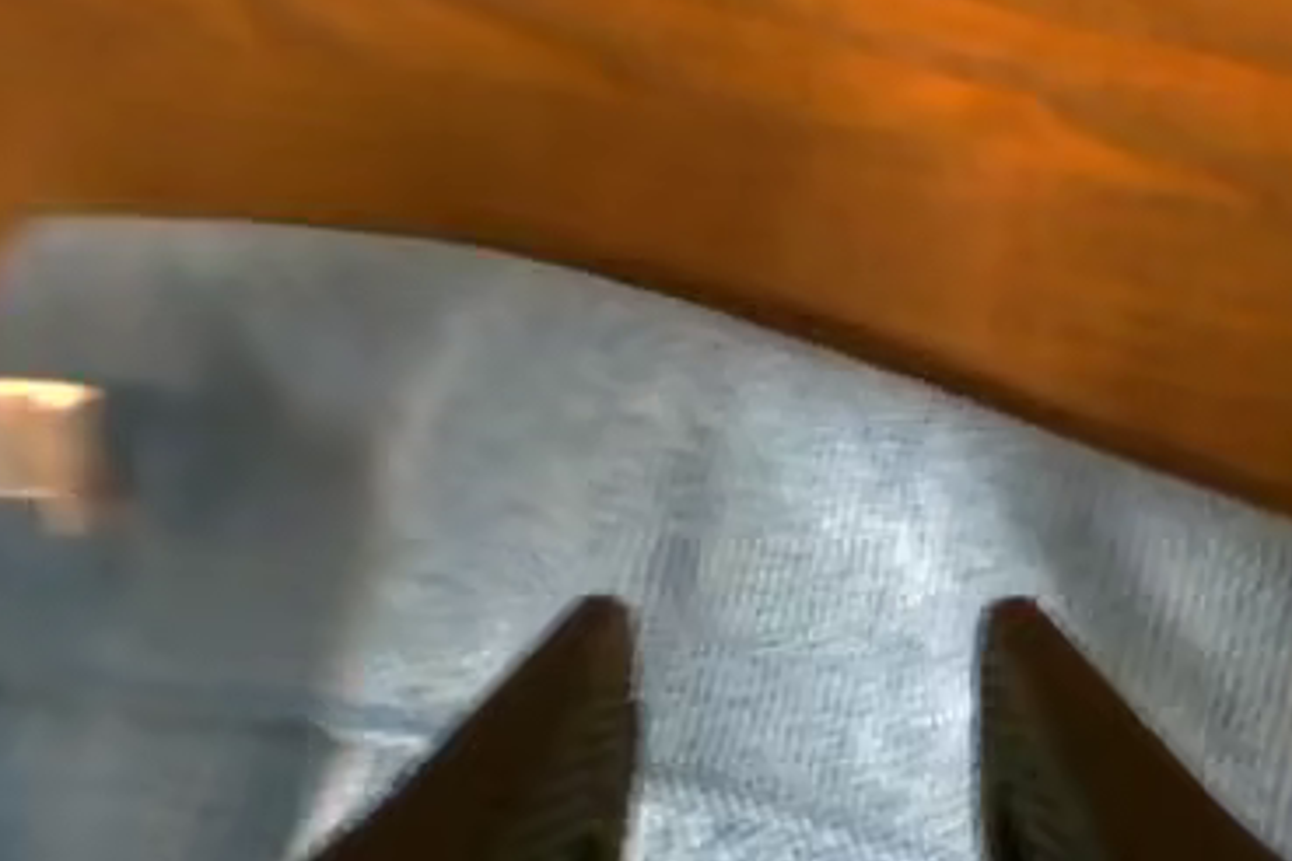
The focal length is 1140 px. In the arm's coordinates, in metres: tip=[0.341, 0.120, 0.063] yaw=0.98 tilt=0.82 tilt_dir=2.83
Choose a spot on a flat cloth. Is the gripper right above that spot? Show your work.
Flat cloth: at (849, 554)
Going straight down, the gripper lands at: (948, 686)
Error right in the picture ≈ -0.014 m
Error up in the picture ≈ 0.019 m
Picture right, in the arm's axes = (cos(yaw), sin(yaw)) = (cos(0.98), sin(0.98)) = (0.557, 0.830)
Picture up, in the arm's axes = (-sin(yaw), cos(yaw)) = (-0.830, 0.557)
Move = error right * picture right + error up * picture up = -0.014 * (0.557, 0.830) + 0.019 * (-0.830, 0.557) = (-0.024, -0.001) m
Goal = tip + move = (0.341, 0.120) + (-0.024, -0.001) = (0.317, 0.119) m
Length of the move = sqrt((-0.024)^2 + (-0.001)^2) = 0.024 m
Lined up (within 0.02 m)? 0.024 >= 0.02, so no
